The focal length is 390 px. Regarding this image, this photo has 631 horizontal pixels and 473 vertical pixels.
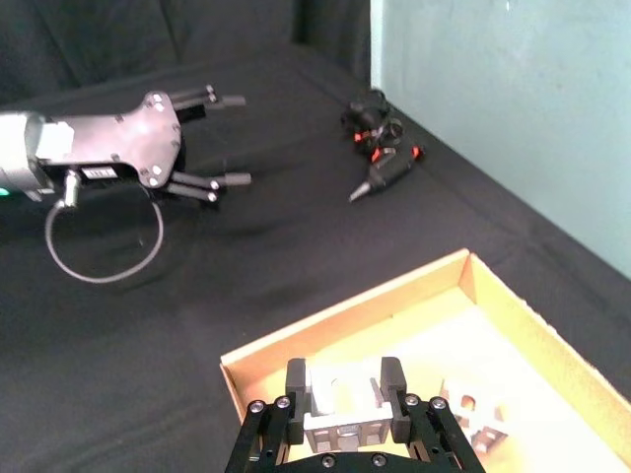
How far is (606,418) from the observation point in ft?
0.78

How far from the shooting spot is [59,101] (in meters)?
0.58

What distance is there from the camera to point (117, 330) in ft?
1.01

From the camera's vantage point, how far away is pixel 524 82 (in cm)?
64.8

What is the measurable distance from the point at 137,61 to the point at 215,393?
0.66 meters

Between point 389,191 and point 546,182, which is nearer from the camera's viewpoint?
point 389,191

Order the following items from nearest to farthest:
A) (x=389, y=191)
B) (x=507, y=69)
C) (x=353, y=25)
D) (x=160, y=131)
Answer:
1. (x=160, y=131)
2. (x=389, y=191)
3. (x=507, y=69)
4. (x=353, y=25)

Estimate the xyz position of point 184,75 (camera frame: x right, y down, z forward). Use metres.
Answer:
(-0.212, -0.265, 0.629)

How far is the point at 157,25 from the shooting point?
0.68 meters

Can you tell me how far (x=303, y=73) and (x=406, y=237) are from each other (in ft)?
1.25

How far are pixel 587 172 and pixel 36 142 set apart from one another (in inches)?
27.80

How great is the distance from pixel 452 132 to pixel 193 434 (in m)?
0.79

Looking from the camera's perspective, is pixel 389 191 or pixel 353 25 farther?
pixel 353 25

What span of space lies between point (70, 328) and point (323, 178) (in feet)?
0.92

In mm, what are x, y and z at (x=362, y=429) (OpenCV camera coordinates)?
(17, 69, 139)

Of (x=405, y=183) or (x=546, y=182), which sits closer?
(x=405, y=183)

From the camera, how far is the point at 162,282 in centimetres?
34.1

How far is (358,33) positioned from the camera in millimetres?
889

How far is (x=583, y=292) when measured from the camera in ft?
1.06

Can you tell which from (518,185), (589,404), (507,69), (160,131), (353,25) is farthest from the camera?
(353,25)

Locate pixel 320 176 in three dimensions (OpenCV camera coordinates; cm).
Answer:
(0.7, -6.9, 44.0)

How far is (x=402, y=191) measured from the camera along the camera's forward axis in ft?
1.38

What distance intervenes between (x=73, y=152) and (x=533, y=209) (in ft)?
1.35
